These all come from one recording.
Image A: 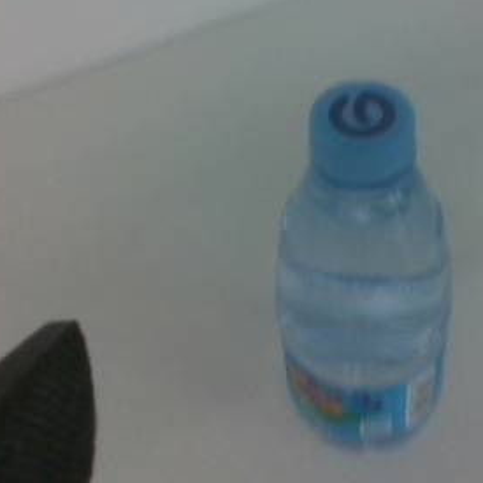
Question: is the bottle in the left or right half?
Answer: Right

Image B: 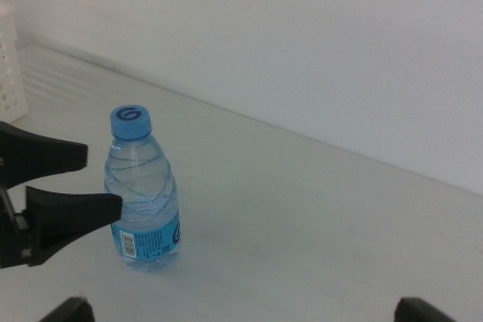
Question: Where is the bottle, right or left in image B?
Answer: Left

